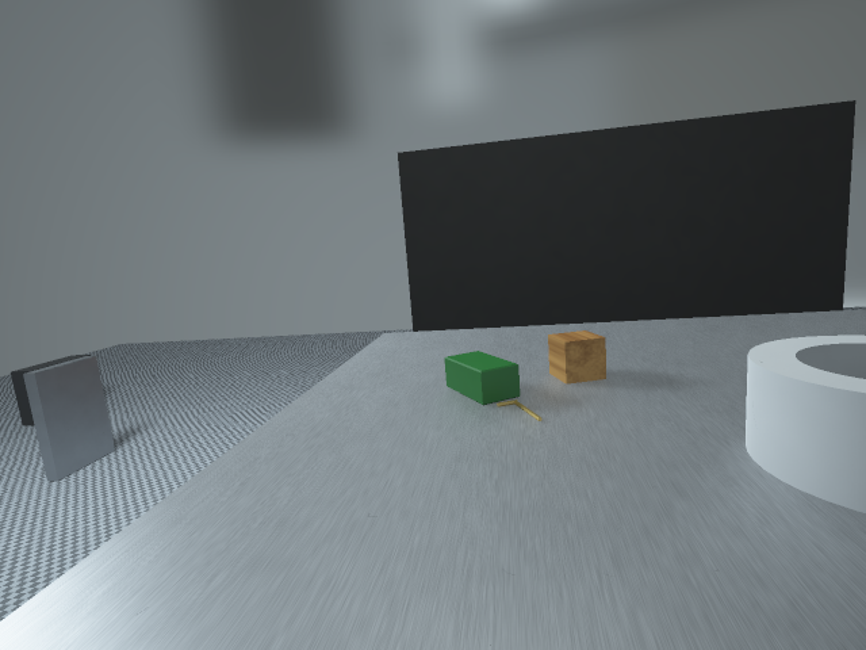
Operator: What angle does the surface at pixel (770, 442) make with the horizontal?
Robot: ~90 deg.
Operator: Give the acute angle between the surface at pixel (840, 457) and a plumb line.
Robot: ~0 deg.
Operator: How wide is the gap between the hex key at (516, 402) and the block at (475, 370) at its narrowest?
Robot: ~6 mm.
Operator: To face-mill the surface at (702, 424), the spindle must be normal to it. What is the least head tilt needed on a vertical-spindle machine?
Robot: ~0 deg.
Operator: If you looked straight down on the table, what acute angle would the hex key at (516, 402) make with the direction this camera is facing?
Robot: ~14 deg.
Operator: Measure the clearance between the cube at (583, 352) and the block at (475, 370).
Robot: ~46 mm.
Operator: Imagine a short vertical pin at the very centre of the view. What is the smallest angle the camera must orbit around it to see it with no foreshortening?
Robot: ~10 deg.
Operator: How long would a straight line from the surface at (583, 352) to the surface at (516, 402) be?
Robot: ~77 mm.
